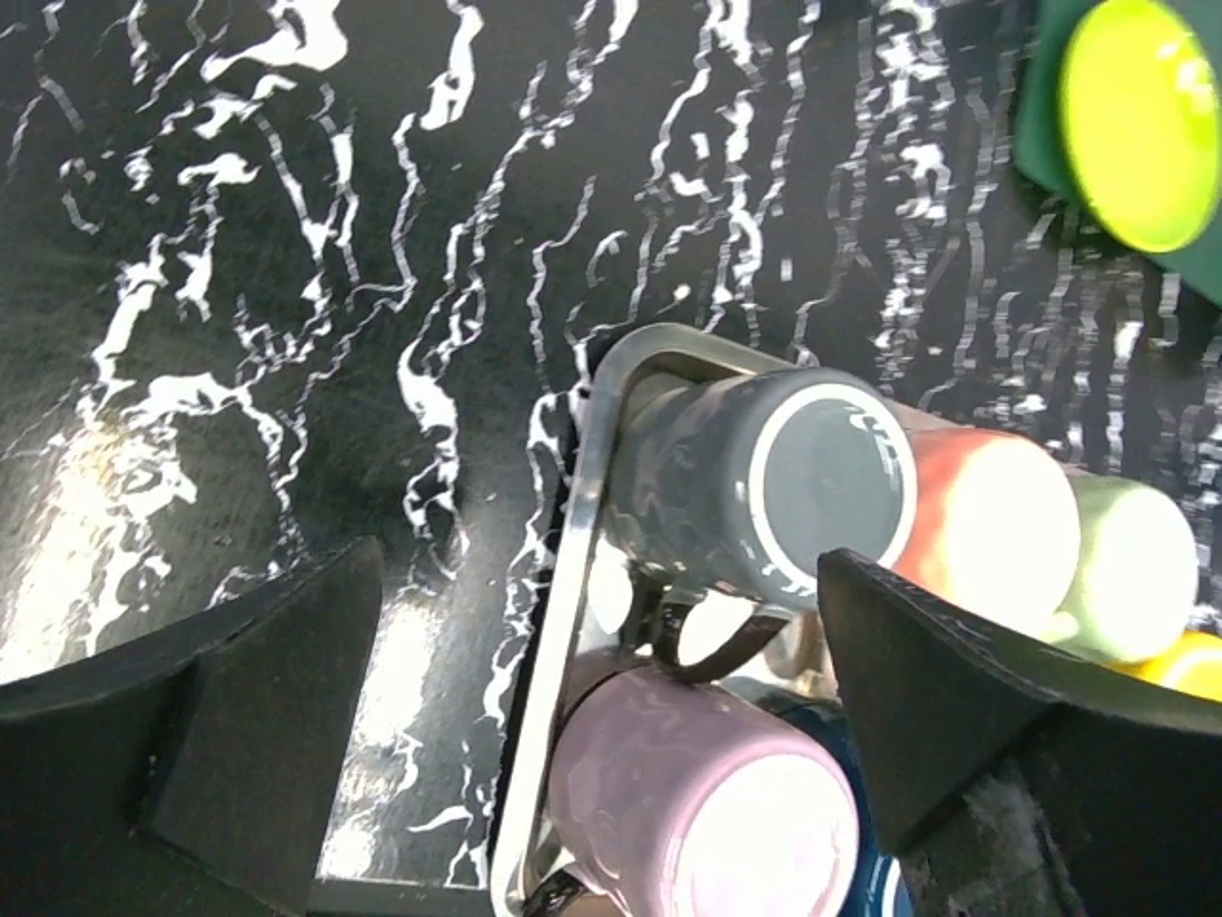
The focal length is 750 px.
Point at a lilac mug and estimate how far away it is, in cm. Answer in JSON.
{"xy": [694, 807], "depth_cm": 22.8}
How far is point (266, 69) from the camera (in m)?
0.257
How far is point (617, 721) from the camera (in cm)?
27.8
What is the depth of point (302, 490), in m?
0.261
